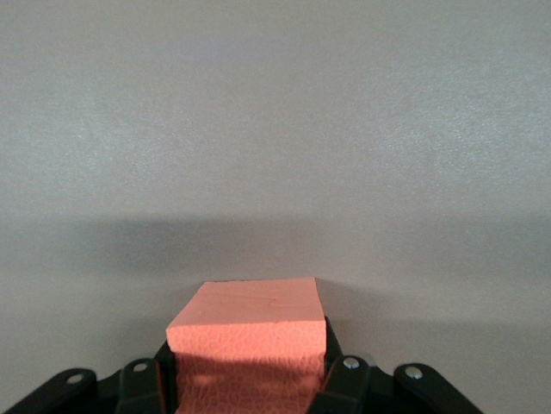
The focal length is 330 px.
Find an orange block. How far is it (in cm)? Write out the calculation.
Pixel: (247, 340)
Endpoints: (172, 351), (324, 345)
Size in the image = sqrt((324 - 172)^2 + (351 - 345)^2) = 152 px
Real size ≈ 5.7 cm
Distance from the camera = focal length * real size / size in the image = 330 * 5.7 / 152 = 12.4 cm
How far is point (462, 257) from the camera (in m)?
0.169
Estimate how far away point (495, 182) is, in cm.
16.5
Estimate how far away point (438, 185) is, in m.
0.168
